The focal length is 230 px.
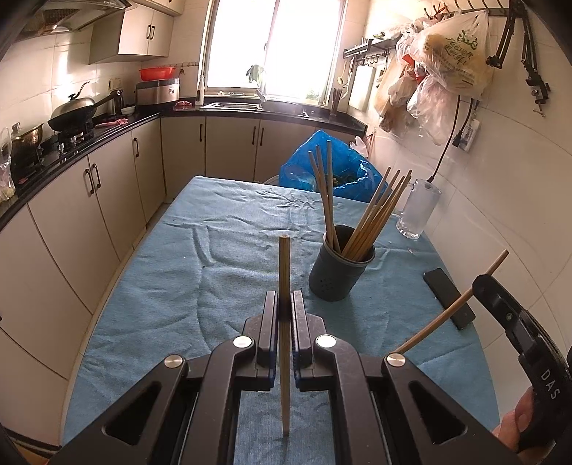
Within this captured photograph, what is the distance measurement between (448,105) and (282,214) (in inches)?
27.41

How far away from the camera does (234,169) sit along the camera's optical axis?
1.542 m

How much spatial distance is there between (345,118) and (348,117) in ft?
0.120

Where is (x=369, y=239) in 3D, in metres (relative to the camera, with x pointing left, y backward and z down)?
(-0.128, -0.326, 0.010)

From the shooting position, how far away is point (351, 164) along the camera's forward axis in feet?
2.825

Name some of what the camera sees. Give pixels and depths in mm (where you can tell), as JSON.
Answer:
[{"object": "wooden chopstick", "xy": [285, 265], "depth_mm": 115}, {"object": "dark round holder", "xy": [339, 273], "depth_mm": 309}, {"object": "blue plastic bag", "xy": [337, 170], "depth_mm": 897}, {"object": "blue tablecloth", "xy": [213, 273], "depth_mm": 355}, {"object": "black phone", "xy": [449, 298], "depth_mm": 380}, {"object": "glass mug", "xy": [418, 211]}]

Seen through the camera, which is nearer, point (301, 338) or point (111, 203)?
point (301, 338)

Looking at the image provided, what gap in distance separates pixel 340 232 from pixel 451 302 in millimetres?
314

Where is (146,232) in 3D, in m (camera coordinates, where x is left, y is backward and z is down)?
(1.007, -1.392, -0.006)

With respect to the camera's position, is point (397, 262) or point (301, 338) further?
point (397, 262)

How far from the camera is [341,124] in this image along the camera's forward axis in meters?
1.409

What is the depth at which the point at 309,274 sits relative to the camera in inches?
15.11

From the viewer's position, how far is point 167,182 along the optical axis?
1.583m

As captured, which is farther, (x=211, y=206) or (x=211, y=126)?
(x=211, y=126)

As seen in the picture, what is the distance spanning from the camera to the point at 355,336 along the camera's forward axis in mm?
305

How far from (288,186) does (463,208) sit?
0.613m

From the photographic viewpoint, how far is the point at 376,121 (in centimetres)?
119.4

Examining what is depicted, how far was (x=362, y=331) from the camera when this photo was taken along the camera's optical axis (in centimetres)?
31.4
